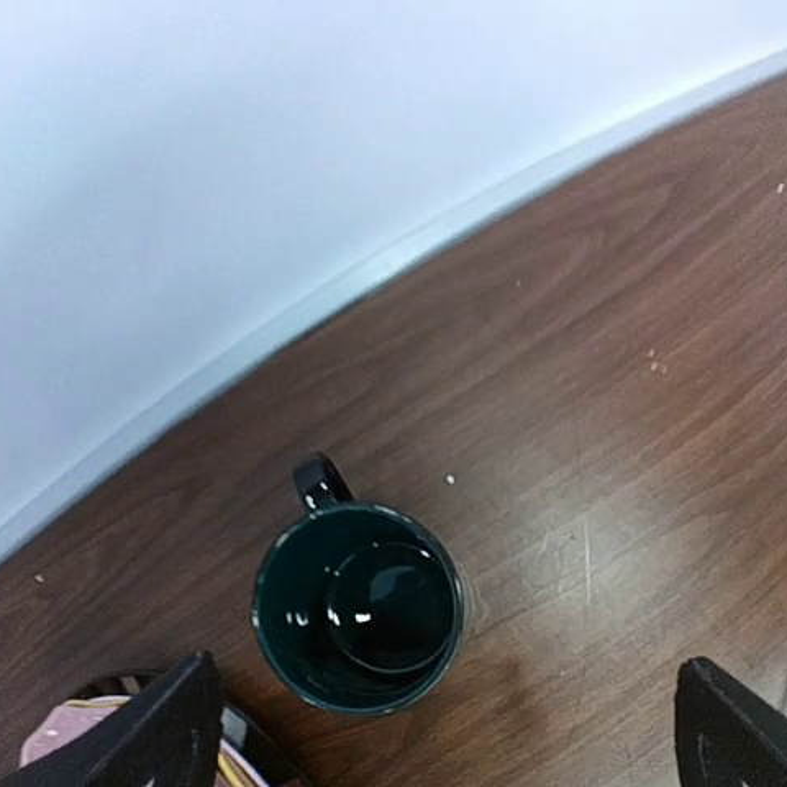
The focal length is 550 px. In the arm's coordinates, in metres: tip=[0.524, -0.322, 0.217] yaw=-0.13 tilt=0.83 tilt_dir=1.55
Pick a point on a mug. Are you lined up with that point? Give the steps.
Mug: at (359, 594)
Spot straight below the gripper: (489, 655)
Error right in the image ≈ -0.066 m
Error up in the image ≈ 0.032 m
Image right, in the arm's axes = (cos(yaw), sin(yaw)) = (cos(-0.13), sin(-0.13)) = (0.992, -0.130)
Image up, in the arm's axes = (-sin(yaw), cos(yaw)) = (0.130, 0.992)
Move = error right × image right + error up × image up = -0.066 × (0.992, -0.130) + 0.032 × (0.130, 0.992) = (-0.061, 0.040) m
Goal = tip + move = (0.524, -0.322) + (-0.061, 0.040) = (0.463, -0.282) m
Distance to move = √((-0.061)² + 0.040²) = 0.073 m
Lined up (within 0.02 m)? 0.073 ≥ 0.02, so no
